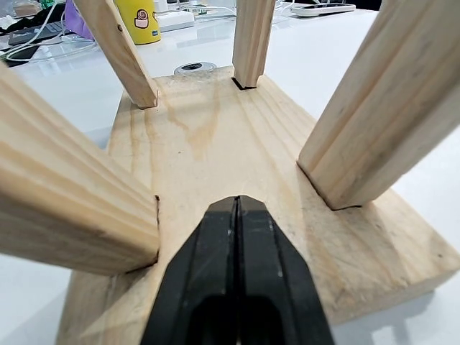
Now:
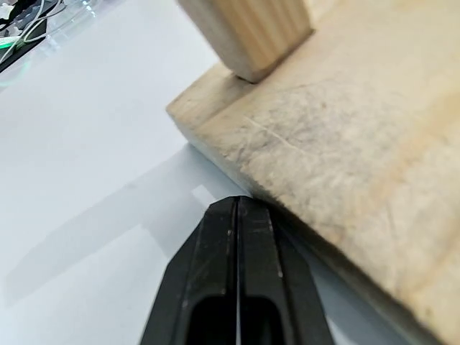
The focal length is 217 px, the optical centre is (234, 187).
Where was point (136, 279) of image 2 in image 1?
out of view
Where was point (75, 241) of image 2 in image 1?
out of view
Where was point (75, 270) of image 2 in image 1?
out of view
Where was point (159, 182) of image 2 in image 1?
hidden
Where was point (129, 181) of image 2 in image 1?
hidden
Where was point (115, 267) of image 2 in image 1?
out of view
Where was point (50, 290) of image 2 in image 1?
out of view
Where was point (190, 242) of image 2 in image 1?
on the gripper
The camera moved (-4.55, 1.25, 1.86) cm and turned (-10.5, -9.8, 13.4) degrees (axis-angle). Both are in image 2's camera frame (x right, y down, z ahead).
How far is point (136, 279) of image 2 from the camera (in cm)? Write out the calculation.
Same point in image 1: out of view, so can't triangulate
Estimated depth ≈ 9.6 cm
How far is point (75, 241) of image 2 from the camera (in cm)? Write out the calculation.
Same point in image 1: out of view, so can't triangulate
Estimated depth ≈ 11.9 cm
